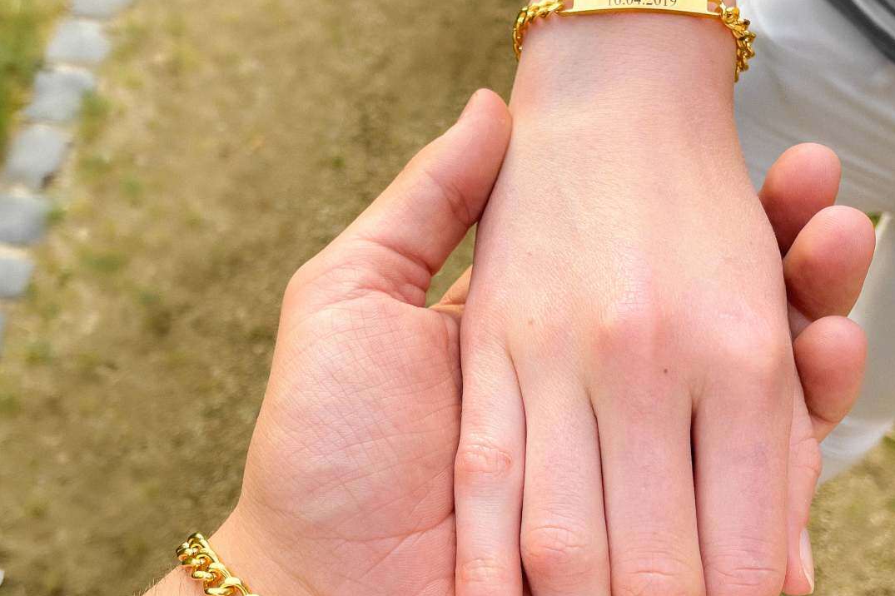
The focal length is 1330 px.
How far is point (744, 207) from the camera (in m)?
0.294
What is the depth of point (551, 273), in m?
0.291
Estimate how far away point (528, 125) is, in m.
0.310
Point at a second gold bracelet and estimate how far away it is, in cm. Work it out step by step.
Location: (641, 3)
Opposite edges: (525, 5), (749, 23)
Apparent size = sqrt((749 - 525)^2 + (23 - 5)^2) = 225 px
Physical size ≈ 5.2 cm
Distance from the camera = focal length * physical size / apparent size = 1330 * 5.2 / 225 = 30.7 cm
